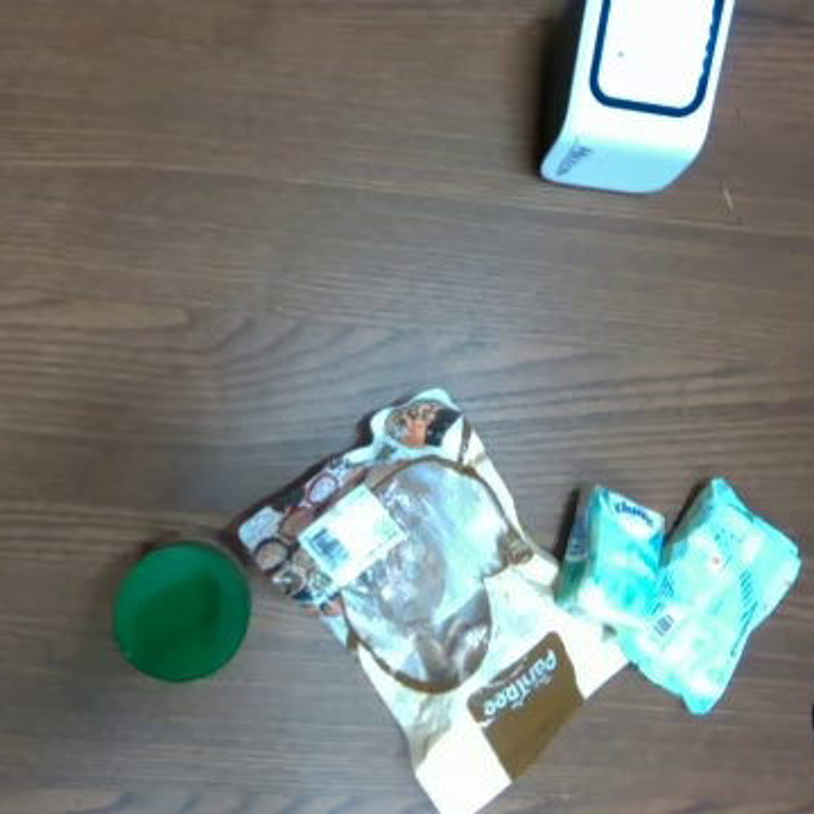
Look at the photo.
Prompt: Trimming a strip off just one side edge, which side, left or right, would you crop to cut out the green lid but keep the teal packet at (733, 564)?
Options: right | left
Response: left

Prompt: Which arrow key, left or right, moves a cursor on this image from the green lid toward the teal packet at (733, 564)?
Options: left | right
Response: right

